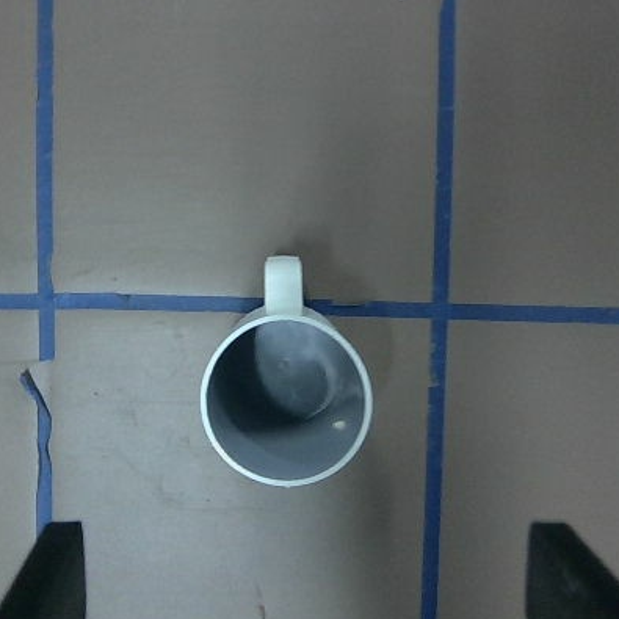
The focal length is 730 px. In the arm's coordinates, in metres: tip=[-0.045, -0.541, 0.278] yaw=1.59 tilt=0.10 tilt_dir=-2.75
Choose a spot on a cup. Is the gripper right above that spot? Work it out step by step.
Cup: pixel (287, 389)
Spot straight below the gripper: (285, 361)
Gap right in the image: about 0.002 m
Gap up in the image: about -0.017 m
Image right, in the arm's axes = (cos(yaw), sin(yaw)) = (cos(1.59), sin(1.59)) = (-0.019, 1.000)
Image up, in the arm's axes = (-sin(yaw), cos(yaw)) = (-1.000, -0.019)
Move = gap right * image right + gap up * image up = 0.002 * (-0.019, 1.000) + (-0.017) * (-1.000, -0.019) = (0.017, 0.002) m
New position = tip + move = (-0.045, -0.541) + (0.017, 0.002) = (-0.028, -0.539) m
Length of the move = sqrt(0.017^2 + 0.002^2) = 0.017 m
Lined up (within 0.02 m)? 0.017 < 0.02, so yes
